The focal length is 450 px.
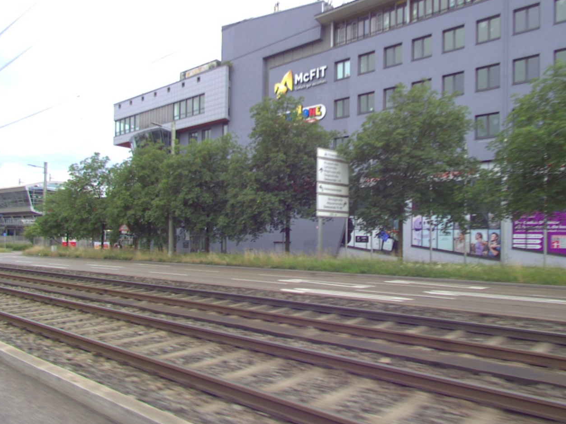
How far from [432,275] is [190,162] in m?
20.7

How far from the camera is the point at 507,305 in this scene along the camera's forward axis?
34.2 ft

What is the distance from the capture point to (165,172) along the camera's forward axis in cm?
4108

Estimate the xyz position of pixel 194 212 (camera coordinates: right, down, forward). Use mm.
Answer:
(-6837, 41, 34989)

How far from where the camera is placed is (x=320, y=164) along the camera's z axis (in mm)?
24622

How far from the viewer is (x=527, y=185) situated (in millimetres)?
21354

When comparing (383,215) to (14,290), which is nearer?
(14,290)

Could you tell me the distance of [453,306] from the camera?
977cm

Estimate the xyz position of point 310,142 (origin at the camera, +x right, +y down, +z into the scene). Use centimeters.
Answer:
(174, -421, 2801)

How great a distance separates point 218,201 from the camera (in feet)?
112

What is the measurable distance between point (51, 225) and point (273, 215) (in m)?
33.3

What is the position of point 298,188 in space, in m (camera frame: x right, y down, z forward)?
(0.98, -1.46, 28.71)

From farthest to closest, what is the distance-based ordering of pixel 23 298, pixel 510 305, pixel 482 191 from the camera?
pixel 482 191
pixel 23 298
pixel 510 305

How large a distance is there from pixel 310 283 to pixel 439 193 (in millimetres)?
10993

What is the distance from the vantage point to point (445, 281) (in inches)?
730

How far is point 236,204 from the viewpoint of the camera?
29004 millimetres

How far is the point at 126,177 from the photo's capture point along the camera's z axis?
40.5 meters

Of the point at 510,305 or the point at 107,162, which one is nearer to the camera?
the point at 510,305

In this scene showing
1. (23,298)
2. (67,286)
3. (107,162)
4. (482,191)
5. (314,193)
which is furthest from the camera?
(107,162)

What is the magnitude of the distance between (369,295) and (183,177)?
1069 inches

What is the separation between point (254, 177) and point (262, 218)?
8.56ft

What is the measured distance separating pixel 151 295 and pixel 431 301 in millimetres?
7570

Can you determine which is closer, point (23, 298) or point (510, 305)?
point (510, 305)
